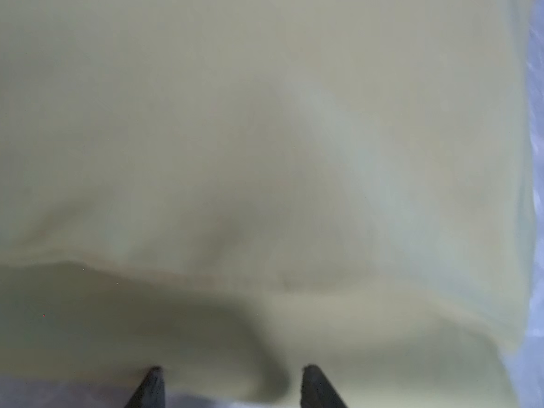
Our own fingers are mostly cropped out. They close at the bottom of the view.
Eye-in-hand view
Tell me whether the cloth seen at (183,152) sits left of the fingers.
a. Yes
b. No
a
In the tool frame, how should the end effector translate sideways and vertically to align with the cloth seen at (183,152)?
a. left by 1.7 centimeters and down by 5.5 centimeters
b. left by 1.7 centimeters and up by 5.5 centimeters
b
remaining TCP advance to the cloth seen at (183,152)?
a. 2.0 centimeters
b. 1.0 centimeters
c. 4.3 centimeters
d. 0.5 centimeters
c
